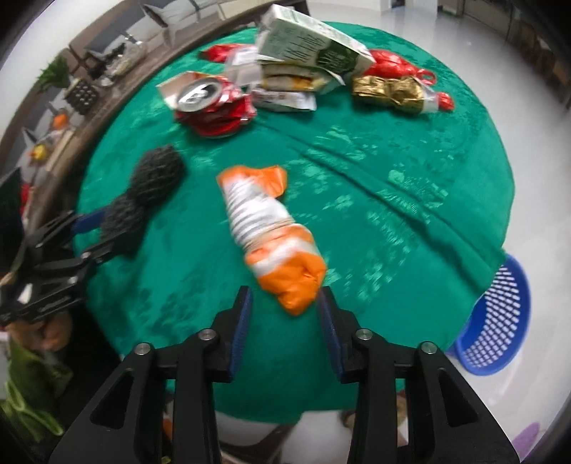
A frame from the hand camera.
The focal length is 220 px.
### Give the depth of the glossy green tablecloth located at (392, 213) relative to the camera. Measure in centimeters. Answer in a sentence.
The distance between the camera and the glossy green tablecloth located at (392, 213) comes out to 14.0 cm.

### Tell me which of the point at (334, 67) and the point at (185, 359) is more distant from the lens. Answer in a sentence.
Ranking the point at (334, 67) and the point at (185, 359) by depth, the farther comes out as the point at (334, 67).

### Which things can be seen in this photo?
Crumpled wrappers, an orange and white item, a green-topped table, a blue round container, a black gripper

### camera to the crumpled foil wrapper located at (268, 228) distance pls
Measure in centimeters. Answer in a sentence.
The distance from the camera to the crumpled foil wrapper located at (268, 228) is 13.6 cm.

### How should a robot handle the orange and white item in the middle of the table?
Grip it gently around its narrower middle so it isn't crushed.

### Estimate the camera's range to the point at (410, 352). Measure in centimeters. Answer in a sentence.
The point at (410, 352) lies at roughly 6.8 cm from the camera.

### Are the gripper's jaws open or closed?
The gripper is open, with a gap between its black fingers.

